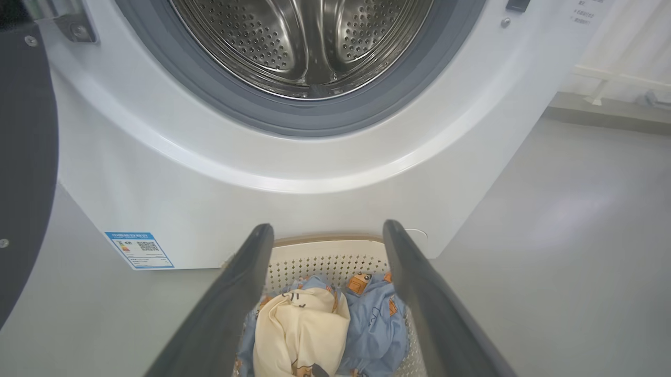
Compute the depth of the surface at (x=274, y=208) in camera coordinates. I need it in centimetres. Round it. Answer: Approx. 38 cm.
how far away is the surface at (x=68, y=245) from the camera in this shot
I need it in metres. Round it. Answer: Approx. 0.50 m.
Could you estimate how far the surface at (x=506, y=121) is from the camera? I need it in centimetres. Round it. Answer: Approx. 32 cm.
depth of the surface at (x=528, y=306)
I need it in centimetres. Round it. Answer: Approx. 54 cm.
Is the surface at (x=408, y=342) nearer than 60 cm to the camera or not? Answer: Yes.
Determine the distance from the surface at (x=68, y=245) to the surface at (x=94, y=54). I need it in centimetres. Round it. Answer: Approx. 47 cm.
